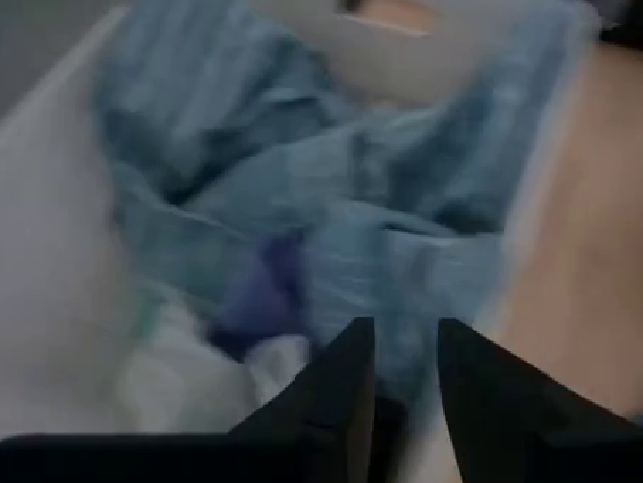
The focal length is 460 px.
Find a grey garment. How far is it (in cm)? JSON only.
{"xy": [254, 156], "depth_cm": 31.7}
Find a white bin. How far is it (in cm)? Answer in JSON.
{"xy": [20, 276], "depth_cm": 27.8}
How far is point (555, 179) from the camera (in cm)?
49.5
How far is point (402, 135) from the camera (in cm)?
31.3
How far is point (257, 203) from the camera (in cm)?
31.5
